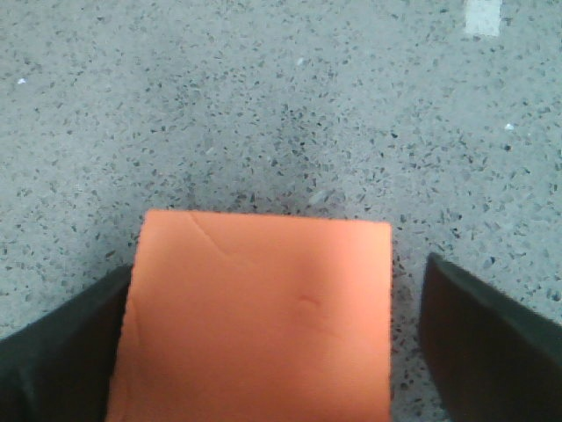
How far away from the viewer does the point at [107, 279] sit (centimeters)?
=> 9.6 centimeters
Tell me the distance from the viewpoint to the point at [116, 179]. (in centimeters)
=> 18.0 centimeters
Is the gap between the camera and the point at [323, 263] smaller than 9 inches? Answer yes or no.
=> Yes
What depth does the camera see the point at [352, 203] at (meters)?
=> 0.166 meters
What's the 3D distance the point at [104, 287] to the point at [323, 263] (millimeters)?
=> 48 millimeters
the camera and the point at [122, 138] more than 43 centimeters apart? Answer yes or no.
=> No
